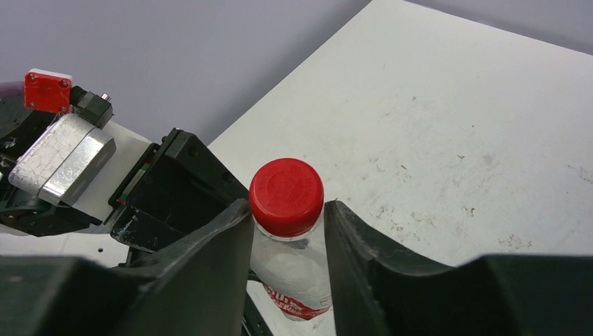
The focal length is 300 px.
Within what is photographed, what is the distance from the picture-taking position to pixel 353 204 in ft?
1.74

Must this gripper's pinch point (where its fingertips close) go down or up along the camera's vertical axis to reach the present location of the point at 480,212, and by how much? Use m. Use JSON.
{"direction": "down", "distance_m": 0.049}

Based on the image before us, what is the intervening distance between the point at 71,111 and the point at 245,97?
638mm

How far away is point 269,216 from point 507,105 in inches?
22.13

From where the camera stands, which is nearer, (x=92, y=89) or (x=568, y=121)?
(x=568, y=121)

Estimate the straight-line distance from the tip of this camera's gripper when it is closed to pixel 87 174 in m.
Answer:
0.10

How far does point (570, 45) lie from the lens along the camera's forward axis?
1.723ft

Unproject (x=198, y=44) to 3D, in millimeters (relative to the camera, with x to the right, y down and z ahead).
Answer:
(-202, -259, 636)

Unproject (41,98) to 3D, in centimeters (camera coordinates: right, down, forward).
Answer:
(-12.9, -3.5, 15.3)

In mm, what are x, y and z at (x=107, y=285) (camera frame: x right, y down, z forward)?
(-19, 12, 31)

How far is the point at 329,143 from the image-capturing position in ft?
2.01

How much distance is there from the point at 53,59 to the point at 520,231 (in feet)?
2.56

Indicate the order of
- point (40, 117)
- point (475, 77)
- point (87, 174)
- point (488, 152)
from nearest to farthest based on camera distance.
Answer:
point (87, 174) → point (40, 117) → point (488, 152) → point (475, 77)

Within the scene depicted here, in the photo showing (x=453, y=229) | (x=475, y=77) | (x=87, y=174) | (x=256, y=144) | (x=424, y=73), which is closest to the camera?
(x=87, y=174)

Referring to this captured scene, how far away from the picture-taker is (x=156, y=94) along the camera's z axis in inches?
25.29

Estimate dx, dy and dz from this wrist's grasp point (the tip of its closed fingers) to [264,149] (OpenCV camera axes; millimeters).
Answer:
(-62, -58, 522)

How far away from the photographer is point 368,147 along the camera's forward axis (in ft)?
1.89

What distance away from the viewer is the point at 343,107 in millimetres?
647

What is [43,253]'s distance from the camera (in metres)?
0.41

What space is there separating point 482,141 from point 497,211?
0.12 m

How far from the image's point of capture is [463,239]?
1.441 ft

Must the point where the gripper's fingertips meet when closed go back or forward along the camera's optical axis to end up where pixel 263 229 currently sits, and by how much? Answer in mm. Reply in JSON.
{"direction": "back", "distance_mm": 25}

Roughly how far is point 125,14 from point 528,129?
0.71 m

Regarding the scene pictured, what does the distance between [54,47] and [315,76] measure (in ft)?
1.66

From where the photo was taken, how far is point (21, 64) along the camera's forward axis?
1.604 ft

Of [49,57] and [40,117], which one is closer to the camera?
[40,117]

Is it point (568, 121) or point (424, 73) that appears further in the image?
point (424, 73)
